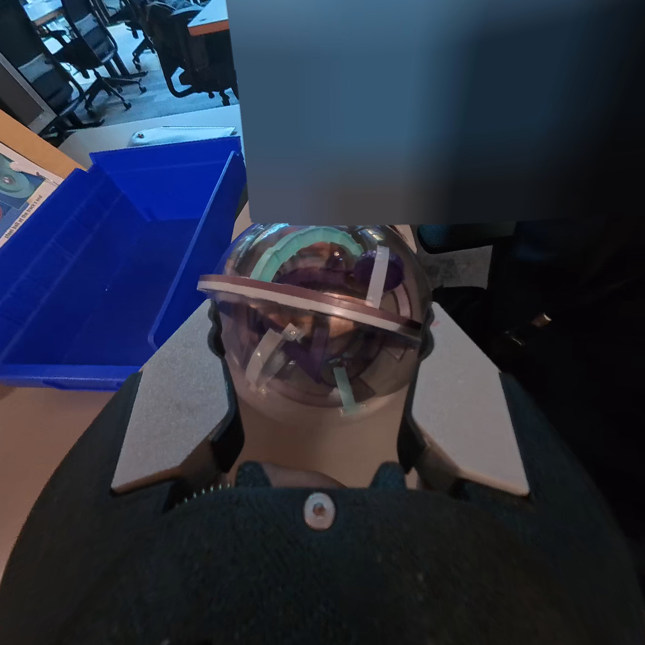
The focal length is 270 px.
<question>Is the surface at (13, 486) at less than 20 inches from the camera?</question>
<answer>yes</answer>
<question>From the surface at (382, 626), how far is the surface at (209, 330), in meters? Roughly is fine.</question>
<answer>about 0.09 meters</answer>
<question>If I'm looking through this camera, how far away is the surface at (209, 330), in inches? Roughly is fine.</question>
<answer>about 4 inches</answer>
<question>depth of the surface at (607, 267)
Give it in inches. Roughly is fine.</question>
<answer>about 8 inches</answer>
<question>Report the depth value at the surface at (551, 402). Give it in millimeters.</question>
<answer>about 252 millimeters</answer>
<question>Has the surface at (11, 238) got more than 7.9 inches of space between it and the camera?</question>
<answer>yes</answer>
